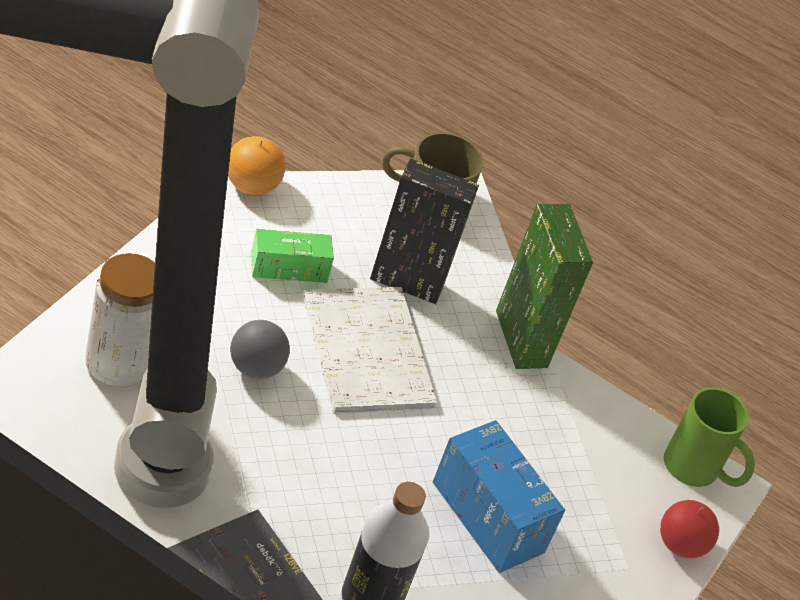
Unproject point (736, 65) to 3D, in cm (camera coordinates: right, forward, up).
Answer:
(76.4, 424.6, 53.2)

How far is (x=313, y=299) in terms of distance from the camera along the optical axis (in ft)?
7.17

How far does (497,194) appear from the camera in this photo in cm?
377.5

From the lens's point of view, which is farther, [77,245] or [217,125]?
[77,245]

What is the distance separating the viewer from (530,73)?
4.06 meters

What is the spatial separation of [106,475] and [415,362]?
0.39m

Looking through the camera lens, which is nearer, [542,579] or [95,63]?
[542,579]

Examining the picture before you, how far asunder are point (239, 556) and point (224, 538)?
0.03 m

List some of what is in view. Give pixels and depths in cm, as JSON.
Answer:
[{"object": "box", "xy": [423, 230], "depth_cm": 216.4}, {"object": "ball", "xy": [260, 349], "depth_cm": 205.2}]

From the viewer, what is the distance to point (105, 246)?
344.3 centimetres

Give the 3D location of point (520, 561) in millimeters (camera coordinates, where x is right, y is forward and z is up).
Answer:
(129, 2000, -280)

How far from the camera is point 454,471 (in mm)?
2008

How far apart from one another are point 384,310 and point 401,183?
164 mm

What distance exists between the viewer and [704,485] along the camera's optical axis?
2.14 meters

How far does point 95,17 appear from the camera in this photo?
1562 millimetres

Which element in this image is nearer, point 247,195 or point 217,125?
point 217,125

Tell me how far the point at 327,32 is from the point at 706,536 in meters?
2.20

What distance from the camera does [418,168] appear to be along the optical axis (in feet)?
7.01
